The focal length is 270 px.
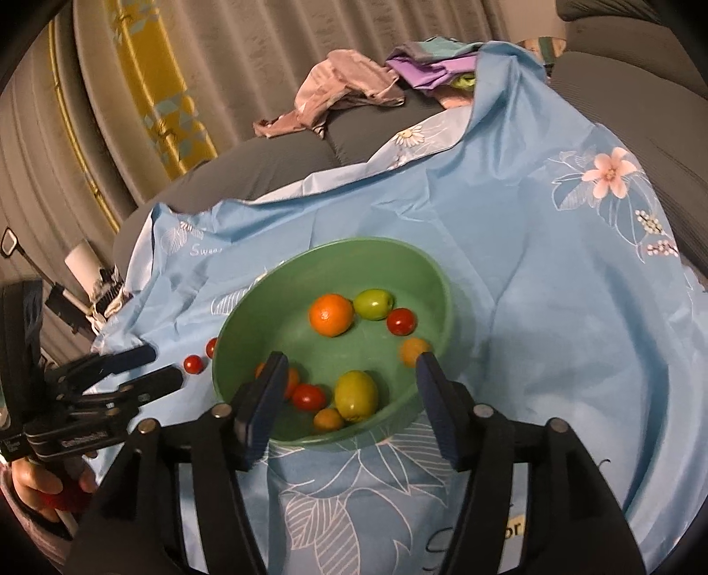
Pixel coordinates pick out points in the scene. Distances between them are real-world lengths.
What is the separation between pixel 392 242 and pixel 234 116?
96.7 centimetres

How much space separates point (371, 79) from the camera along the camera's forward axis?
1.435ft

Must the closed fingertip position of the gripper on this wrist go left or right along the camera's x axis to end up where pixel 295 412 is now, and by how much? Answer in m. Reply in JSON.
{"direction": "left", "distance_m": 0.056}

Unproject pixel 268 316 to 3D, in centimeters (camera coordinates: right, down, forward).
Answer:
(-9.5, 2.9, 28.3)

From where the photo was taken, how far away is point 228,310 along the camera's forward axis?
36.2cm

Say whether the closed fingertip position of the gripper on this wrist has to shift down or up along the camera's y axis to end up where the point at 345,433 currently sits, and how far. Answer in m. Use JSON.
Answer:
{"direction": "down", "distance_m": 0.040}

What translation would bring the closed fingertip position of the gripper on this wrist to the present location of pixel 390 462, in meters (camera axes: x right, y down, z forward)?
(0.025, 0.093, 0.043)

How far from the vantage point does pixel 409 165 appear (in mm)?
501

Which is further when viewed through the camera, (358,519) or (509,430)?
(358,519)

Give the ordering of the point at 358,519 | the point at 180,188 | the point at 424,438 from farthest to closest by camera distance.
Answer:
the point at 180,188 > the point at 424,438 > the point at 358,519

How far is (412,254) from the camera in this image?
0.232m

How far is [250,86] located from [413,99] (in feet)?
2.190

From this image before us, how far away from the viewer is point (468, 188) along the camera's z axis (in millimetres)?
444

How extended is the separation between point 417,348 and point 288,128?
0.577 m

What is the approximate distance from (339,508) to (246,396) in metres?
0.144

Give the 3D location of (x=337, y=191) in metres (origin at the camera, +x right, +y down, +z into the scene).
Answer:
(-0.039, -0.210, 0.554)

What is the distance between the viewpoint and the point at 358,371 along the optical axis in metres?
0.218

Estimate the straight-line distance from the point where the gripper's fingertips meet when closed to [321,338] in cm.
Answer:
16.5

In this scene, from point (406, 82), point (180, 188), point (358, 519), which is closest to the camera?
point (358, 519)

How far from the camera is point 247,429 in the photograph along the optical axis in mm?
68

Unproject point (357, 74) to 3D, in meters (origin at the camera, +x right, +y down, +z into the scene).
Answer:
(0.003, -0.449, 0.437)

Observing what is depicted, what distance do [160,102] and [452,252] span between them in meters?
1.174

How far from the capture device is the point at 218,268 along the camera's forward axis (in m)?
0.513

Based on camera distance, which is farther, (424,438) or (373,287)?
(373,287)

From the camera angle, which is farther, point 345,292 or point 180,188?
point 180,188

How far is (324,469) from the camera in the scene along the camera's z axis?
182mm

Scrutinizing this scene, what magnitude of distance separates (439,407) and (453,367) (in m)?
0.147
